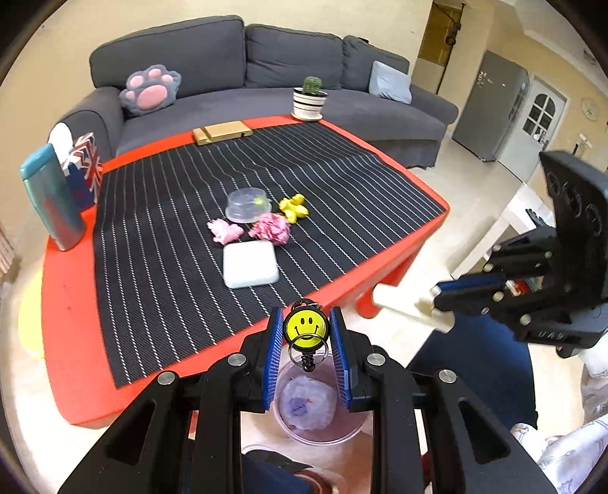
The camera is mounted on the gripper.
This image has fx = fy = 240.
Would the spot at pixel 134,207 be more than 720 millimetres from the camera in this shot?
No.
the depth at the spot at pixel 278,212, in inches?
12.7 inches.
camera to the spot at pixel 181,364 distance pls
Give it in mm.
173 millimetres.
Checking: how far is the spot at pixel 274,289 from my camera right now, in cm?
24.1 centimetres.
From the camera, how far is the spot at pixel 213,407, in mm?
52 millimetres.
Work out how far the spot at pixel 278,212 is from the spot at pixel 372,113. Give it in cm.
98.8 centimetres.
